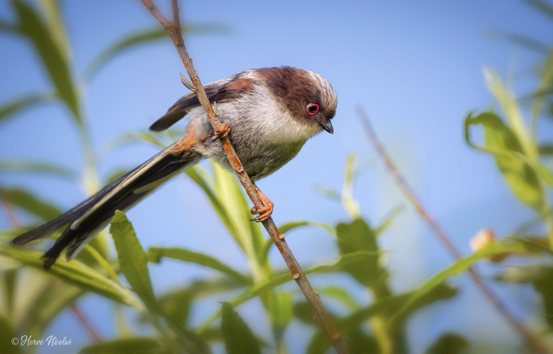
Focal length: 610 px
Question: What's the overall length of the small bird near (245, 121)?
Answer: 13.2cm

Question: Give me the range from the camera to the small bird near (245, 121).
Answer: 22.7cm

